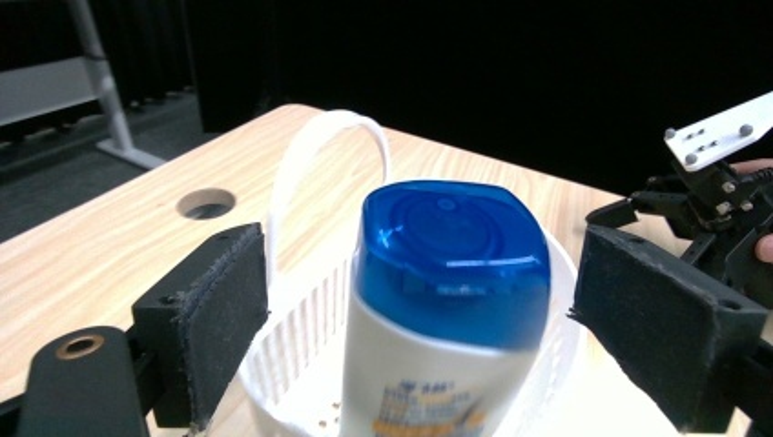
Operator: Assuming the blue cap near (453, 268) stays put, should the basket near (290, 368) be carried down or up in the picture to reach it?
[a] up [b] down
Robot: [a]
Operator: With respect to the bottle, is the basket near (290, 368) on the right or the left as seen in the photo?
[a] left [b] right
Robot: [a]
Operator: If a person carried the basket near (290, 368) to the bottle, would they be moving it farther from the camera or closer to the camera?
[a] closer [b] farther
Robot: [a]
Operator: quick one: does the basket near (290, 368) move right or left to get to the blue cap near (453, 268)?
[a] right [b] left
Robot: [a]
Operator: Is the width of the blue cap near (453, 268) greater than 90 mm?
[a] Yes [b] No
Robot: [b]
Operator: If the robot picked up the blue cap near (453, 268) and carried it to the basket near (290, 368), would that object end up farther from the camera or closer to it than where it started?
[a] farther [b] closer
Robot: [a]
